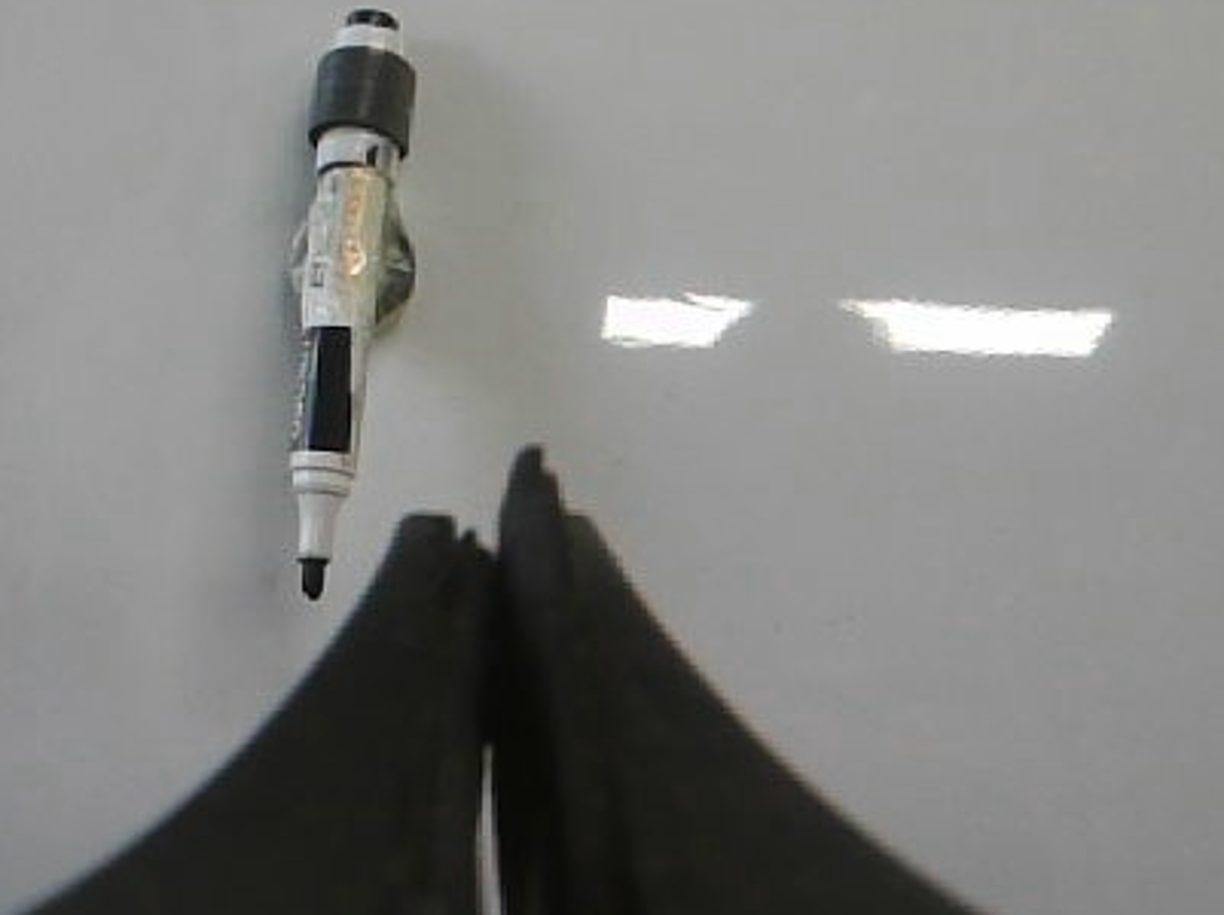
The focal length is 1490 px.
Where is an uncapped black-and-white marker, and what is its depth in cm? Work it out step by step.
Position in the image: (340, 300)
Edges: (350, 493), (358, 11)
Size in the image = √((358 - 350)² + (493 - 11)²) = 482 px
True size ≈ 11.5 cm
Distance = focal length × true size / size in the image = 1490 × 11.5 / 482 = 35.5 cm
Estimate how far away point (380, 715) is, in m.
0.090
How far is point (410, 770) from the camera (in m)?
0.083
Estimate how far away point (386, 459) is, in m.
0.359
